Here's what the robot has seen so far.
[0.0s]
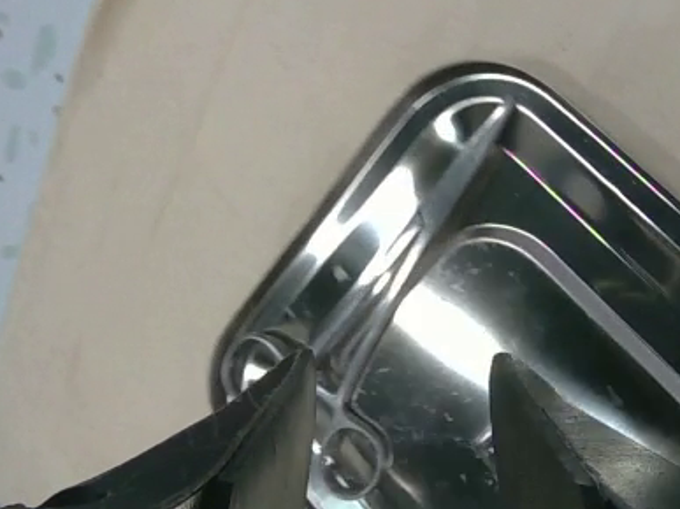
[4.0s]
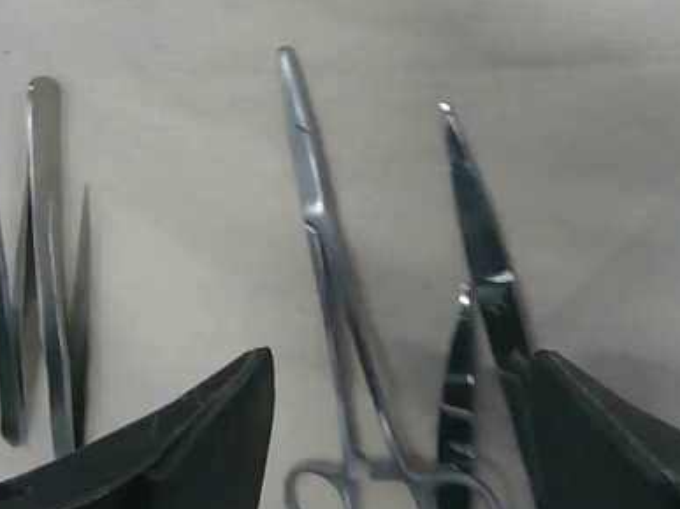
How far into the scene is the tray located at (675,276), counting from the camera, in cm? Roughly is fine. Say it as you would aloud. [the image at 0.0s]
Eighteen centimetres
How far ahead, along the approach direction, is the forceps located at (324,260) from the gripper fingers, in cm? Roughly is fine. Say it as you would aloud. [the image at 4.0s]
Four centimetres
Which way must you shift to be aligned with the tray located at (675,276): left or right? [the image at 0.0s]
Right
